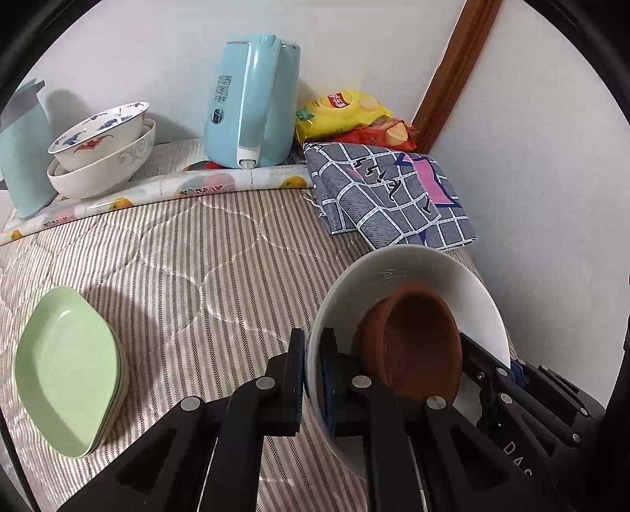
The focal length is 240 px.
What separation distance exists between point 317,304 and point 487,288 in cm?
43.7

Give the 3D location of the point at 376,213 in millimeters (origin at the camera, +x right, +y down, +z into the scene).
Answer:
(72, -68, 259)

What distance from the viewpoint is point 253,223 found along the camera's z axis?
287mm

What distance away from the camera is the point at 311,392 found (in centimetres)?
8.4

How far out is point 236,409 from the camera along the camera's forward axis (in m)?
0.063

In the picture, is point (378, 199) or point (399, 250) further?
point (378, 199)

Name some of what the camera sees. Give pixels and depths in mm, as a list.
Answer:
- blue kettle (252, 102): 204 mm
- folded grey checked cloth (386, 193): 321 mm
- brown clay bowl (417, 339): 130 mm
- white bowl (417, 272): 134 mm

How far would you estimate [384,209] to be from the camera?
27.3cm

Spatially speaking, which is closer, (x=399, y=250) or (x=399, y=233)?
(x=399, y=250)

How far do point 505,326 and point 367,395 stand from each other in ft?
1.729

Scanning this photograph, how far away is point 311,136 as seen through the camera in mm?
359

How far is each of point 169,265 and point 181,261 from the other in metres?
0.014

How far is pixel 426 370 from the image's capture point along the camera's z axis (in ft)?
0.404

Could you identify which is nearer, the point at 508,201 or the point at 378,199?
the point at 378,199

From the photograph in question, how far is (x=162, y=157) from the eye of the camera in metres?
0.322

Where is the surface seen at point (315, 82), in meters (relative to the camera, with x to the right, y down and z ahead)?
(0.008, -0.374, 0.365)

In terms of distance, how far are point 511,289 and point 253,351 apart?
1.657ft

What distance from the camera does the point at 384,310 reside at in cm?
10.5
